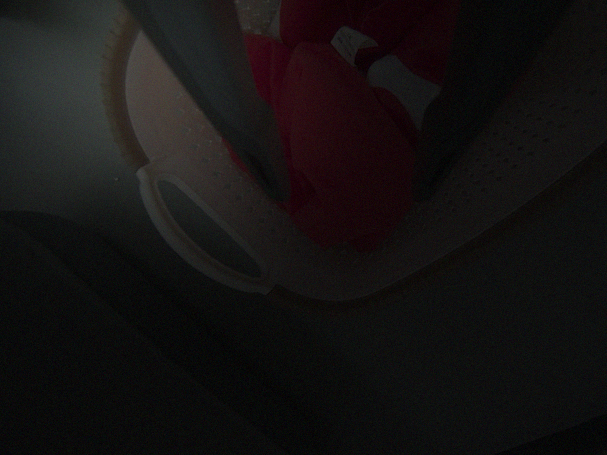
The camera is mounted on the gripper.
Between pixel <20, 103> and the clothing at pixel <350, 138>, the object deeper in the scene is pixel <20, 103>.
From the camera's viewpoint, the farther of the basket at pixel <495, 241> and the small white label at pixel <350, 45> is the small white label.
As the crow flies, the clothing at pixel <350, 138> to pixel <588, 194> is 29.9 cm.
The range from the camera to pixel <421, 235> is 23.0 cm.
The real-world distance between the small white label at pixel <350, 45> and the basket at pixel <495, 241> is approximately 16.4 cm.
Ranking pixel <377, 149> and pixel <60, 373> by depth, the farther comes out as pixel <60, 373>.
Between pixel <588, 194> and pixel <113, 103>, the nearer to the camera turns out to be pixel <113, 103>.
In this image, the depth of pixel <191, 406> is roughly 34.1 cm.
